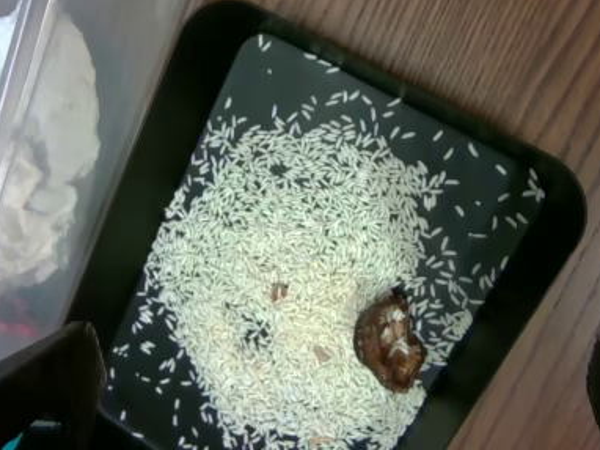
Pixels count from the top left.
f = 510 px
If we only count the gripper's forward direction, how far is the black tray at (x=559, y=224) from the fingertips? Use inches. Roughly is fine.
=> Only counting the approach direction, the black tray at (x=559, y=224) is forward of the fingertip plane by 5 inches.
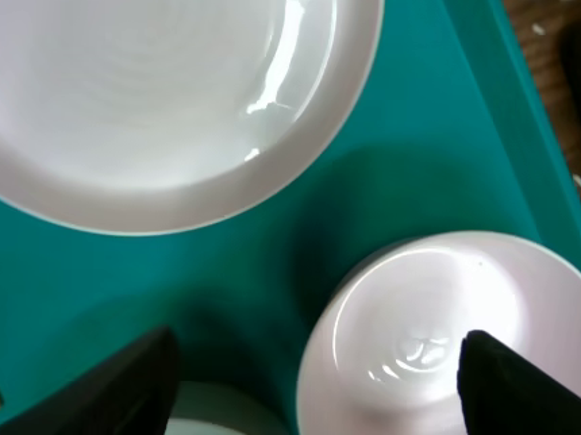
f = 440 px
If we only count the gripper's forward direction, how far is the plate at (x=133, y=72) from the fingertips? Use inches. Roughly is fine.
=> Only counting the approach direction, the plate at (x=133, y=72) is forward of the fingertip plane by 5 inches.
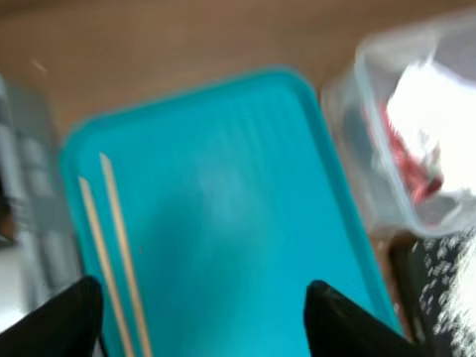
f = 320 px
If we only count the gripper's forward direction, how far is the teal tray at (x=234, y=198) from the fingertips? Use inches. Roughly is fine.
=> Only counting the approach direction, the teal tray at (x=234, y=198) is forward of the fingertip plane by 10 inches.
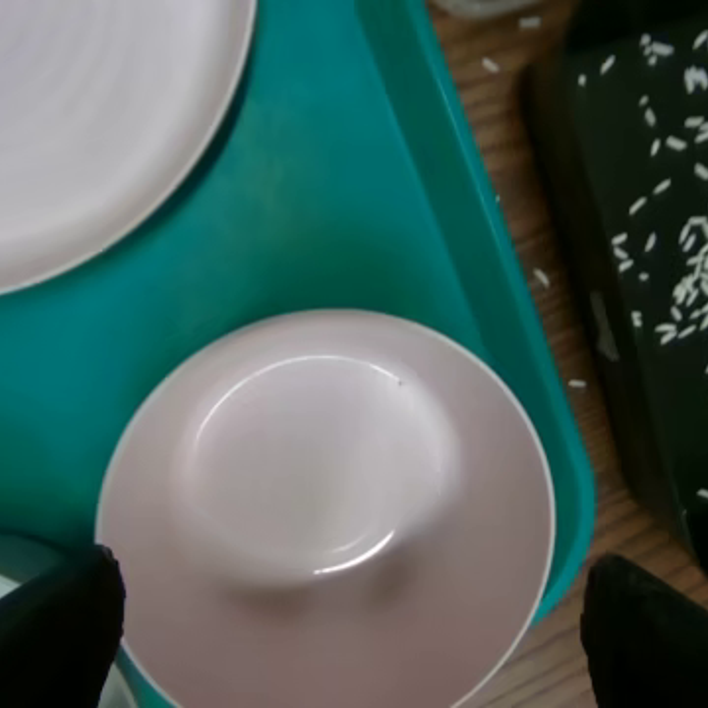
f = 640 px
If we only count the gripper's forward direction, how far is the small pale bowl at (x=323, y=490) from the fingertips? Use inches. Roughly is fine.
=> Only counting the approach direction, the small pale bowl at (x=323, y=490) is forward of the fingertip plane by 4 inches.
